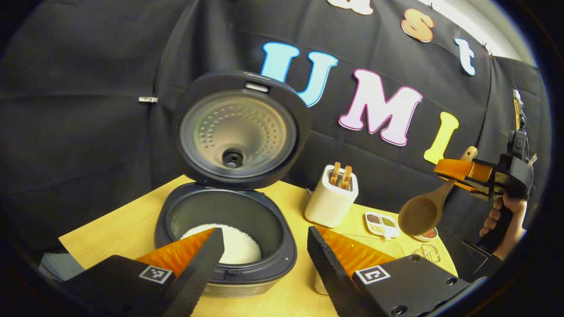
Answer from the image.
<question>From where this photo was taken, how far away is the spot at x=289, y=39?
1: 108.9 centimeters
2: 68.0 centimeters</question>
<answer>2</answer>
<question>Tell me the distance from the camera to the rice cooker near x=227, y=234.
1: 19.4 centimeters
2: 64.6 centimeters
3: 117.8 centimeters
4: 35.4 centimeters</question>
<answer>4</answer>
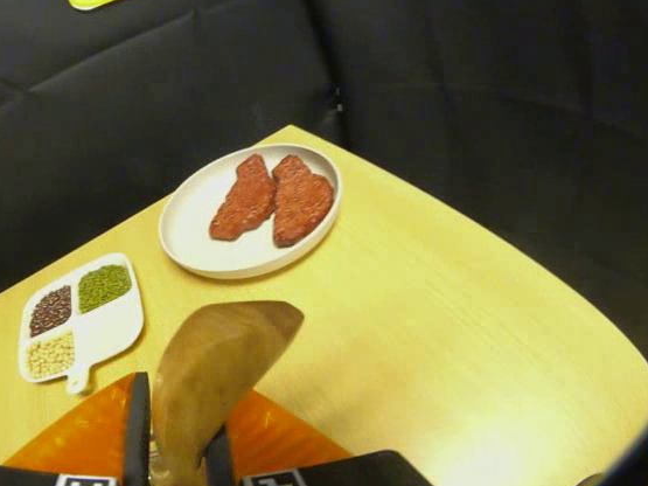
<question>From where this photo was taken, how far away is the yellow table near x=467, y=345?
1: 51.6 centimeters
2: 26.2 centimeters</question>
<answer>2</answer>
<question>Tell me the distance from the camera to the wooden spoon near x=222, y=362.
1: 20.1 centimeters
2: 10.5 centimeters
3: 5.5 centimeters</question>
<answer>2</answer>
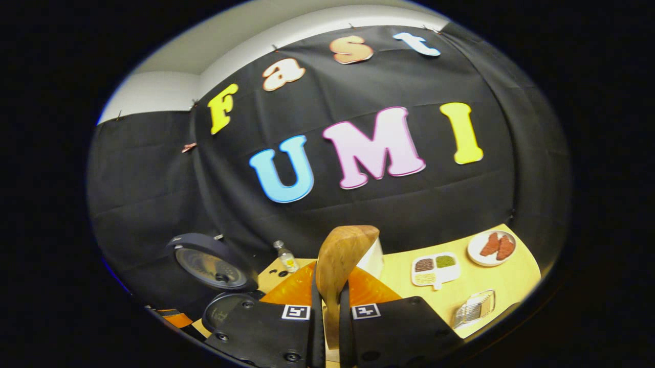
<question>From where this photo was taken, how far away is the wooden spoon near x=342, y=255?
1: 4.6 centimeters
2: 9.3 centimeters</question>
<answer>2</answer>
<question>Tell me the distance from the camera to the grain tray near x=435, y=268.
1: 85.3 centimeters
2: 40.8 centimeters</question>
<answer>2</answer>
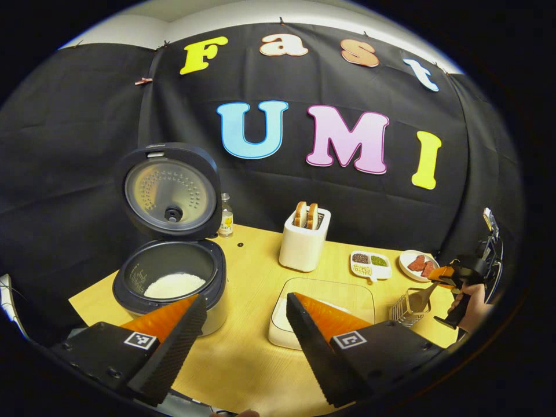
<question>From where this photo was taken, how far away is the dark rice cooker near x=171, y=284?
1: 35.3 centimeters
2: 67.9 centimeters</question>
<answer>1</answer>
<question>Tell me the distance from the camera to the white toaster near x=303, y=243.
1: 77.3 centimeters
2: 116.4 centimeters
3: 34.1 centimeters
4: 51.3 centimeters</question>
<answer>4</answer>
